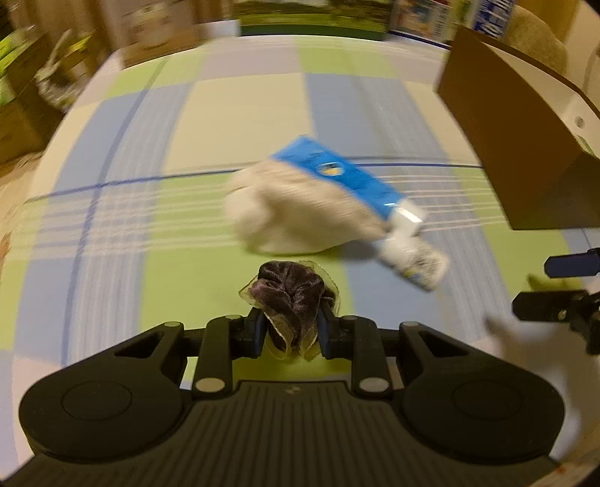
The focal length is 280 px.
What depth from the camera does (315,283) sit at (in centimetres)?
13.8

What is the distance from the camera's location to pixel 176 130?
26.4 centimetres

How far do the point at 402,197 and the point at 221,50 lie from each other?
37.5 cm

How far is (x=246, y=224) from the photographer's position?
0.569 feet

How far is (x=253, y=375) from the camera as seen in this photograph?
0.514 feet

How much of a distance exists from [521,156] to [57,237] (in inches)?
17.74

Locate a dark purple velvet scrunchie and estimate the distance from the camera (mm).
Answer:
[290, 295], 135 mm

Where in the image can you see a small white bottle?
(416, 258)

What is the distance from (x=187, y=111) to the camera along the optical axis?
281 mm

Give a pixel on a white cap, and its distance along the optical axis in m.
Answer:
(307, 212), 0.149 m

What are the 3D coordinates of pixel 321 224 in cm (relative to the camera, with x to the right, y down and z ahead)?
(1.6, -0.8, 15.7)

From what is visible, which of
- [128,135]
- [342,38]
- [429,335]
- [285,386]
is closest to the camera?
[285,386]

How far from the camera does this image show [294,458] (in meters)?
0.039

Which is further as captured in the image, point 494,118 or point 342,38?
point 342,38

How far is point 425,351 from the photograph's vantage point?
0.238 feet

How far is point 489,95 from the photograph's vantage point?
0.725 feet

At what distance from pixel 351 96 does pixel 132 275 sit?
0.303 metres

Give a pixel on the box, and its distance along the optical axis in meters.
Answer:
(517, 138), 0.195 meters

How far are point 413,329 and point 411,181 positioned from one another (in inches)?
7.39

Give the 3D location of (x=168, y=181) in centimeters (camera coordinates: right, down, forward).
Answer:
(-11.2, -5.1, 23.0)

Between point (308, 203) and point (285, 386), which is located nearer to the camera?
point (285, 386)
